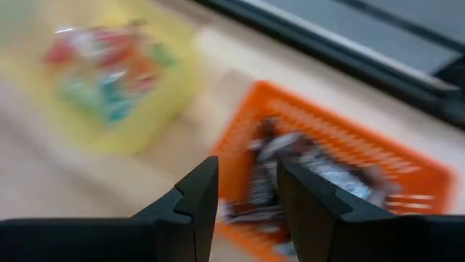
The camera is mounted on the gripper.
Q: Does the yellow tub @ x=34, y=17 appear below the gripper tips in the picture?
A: No.
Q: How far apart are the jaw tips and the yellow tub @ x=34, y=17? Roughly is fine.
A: About 0.35 metres straight-line.
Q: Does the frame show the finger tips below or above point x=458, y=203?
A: The finger tips appear above point x=458, y=203 in the frame.
